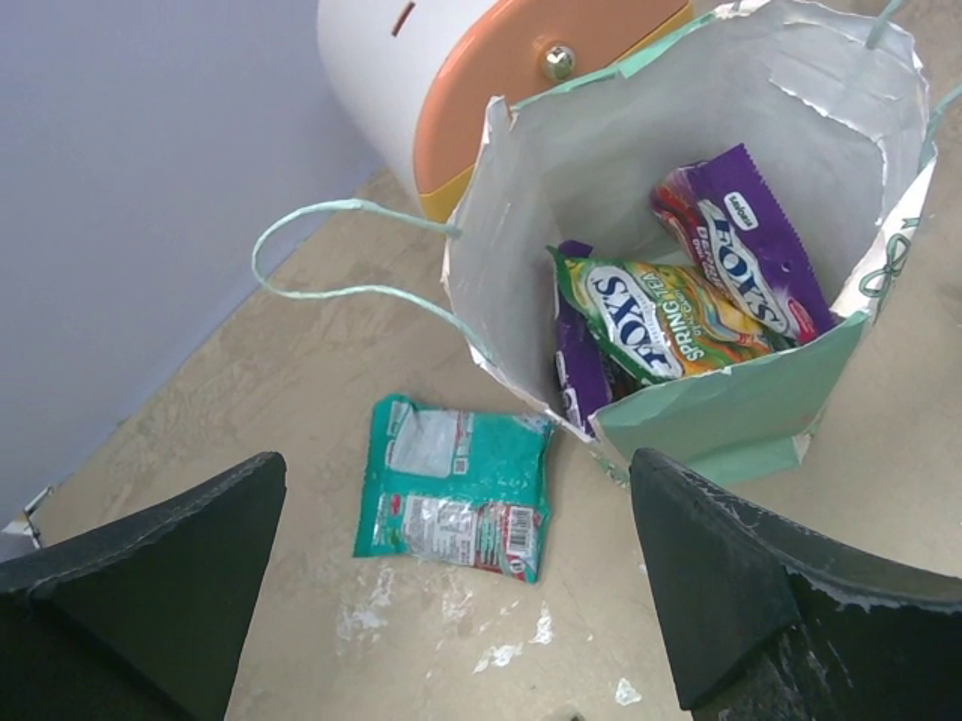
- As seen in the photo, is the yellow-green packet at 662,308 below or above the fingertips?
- Above.
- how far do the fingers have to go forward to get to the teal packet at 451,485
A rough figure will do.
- 15 centimeters.
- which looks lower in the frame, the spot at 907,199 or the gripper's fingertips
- The gripper's fingertips.
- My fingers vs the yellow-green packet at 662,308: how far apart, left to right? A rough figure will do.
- Right 12 centimeters.
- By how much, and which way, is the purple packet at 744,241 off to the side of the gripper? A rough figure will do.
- Right 15 centimeters.
